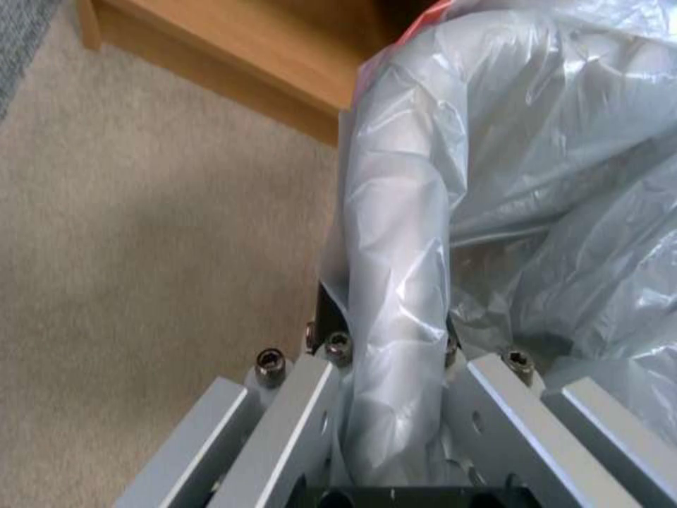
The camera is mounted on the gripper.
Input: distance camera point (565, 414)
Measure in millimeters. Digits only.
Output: 81
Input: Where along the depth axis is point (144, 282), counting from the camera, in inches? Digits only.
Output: 13.1
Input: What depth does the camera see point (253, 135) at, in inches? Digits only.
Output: 16.9
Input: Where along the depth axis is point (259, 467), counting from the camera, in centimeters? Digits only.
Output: 6.6
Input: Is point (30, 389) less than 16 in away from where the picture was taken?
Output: yes
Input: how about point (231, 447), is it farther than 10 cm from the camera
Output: no
